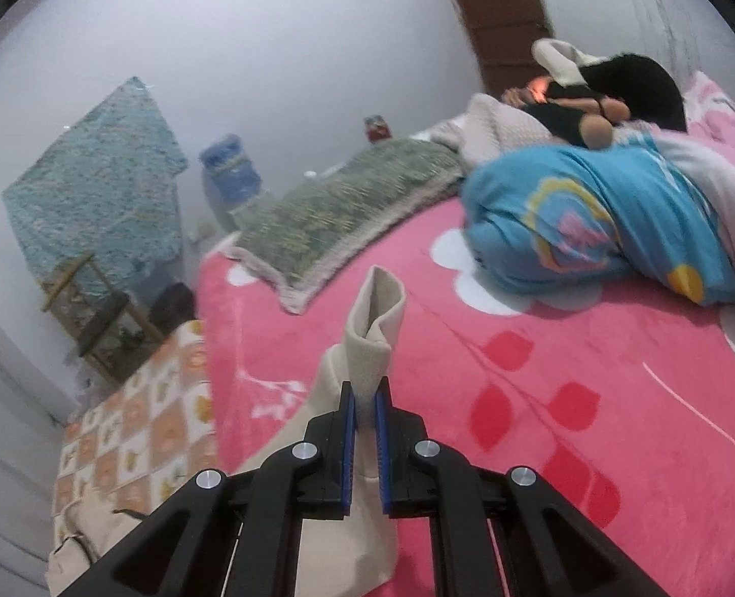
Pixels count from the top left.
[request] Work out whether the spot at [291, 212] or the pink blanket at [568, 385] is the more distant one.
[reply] The spot at [291, 212].
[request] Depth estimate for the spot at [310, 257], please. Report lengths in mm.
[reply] Roughly 449 mm.
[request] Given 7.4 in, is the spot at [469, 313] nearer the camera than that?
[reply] No.
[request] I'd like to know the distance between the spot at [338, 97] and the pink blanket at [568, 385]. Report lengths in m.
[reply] Roughly 2.032 m.
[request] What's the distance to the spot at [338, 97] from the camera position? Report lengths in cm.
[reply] Roughly 169.1 cm.
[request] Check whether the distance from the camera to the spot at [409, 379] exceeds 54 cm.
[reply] No.
